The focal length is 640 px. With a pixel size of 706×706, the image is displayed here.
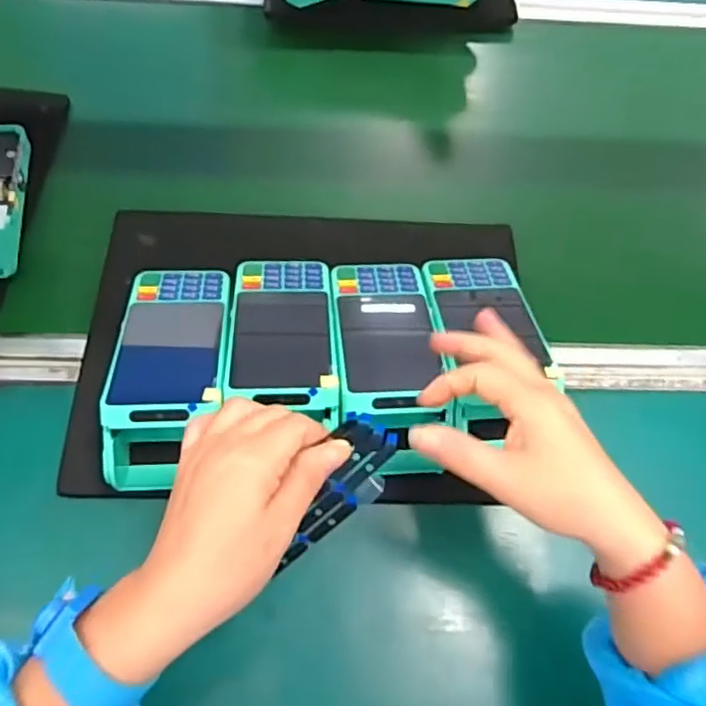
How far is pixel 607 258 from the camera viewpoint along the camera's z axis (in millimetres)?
843

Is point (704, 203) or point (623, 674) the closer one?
point (623, 674)

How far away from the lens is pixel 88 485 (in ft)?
1.47

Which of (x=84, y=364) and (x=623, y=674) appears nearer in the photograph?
(x=623, y=674)

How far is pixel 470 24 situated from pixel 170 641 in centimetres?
67.8

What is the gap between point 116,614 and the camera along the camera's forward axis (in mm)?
279

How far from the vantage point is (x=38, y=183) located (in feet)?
1.86

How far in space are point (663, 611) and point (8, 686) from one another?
0.30 meters

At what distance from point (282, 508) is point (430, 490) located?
0.415 feet

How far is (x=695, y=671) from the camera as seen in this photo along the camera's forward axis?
0.30m

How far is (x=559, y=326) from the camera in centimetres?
85.8

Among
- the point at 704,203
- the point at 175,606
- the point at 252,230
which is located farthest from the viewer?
the point at 704,203

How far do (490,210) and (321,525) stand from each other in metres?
0.66

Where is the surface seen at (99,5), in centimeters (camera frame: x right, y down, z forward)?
(-30.0, -41.0, 75.1)

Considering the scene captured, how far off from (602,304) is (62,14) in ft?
2.50

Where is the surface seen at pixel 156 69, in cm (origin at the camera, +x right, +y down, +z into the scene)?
(-24.2, -34.9, 78.4)

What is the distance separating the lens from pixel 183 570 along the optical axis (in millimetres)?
277

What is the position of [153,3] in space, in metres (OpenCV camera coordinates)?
(-0.232, -0.406, 0.740)

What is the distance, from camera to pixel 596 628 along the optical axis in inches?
13.80

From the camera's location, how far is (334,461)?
1.048 feet

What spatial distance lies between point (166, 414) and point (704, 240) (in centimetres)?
68.6

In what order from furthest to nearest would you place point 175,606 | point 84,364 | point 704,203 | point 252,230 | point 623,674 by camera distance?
point 704,203
point 252,230
point 84,364
point 623,674
point 175,606
